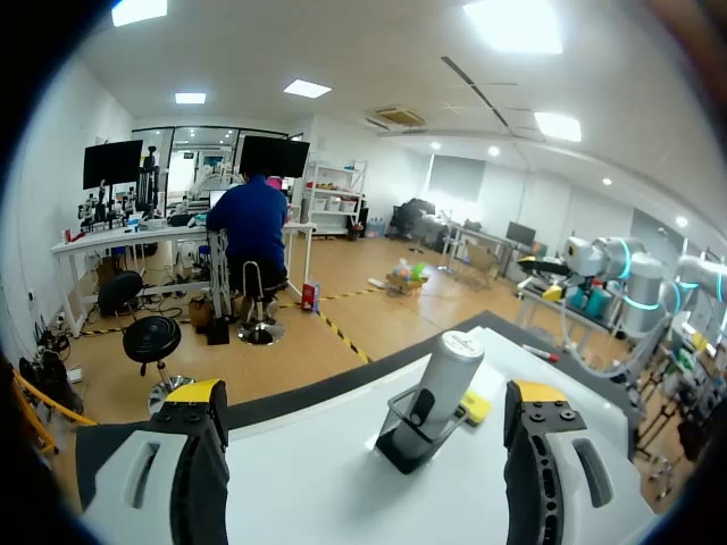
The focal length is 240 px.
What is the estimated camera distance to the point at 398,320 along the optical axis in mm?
2236

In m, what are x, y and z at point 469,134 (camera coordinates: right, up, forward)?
(1.757, 2.576, 3.382)

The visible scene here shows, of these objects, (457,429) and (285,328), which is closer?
(457,429)

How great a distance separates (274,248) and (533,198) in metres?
4.85

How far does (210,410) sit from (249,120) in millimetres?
6077

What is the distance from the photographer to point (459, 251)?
4824 millimetres

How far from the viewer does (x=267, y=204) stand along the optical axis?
51.36 inches

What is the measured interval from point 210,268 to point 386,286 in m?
2.02

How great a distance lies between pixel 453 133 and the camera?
3596 millimetres

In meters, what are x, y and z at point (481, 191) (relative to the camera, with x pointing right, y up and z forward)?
(2.487, 2.007, 4.692)

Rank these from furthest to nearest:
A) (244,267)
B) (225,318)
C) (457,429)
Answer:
(225,318) > (244,267) > (457,429)

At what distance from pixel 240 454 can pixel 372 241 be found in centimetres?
510.7

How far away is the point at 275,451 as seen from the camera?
238mm

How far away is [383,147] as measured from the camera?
15.952 feet

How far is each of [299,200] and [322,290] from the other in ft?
9.10

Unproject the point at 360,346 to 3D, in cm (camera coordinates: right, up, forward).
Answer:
(-6.7, -49.8, 177.6)

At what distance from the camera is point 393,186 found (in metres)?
5.41

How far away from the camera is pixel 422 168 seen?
5594 millimetres

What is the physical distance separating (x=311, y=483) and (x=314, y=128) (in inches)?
201.61

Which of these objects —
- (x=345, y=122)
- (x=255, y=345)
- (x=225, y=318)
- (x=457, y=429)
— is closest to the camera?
(x=457, y=429)

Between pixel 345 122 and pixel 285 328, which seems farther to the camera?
pixel 345 122

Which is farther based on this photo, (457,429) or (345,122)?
(345,122)

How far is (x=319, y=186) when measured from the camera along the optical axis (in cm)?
434.8
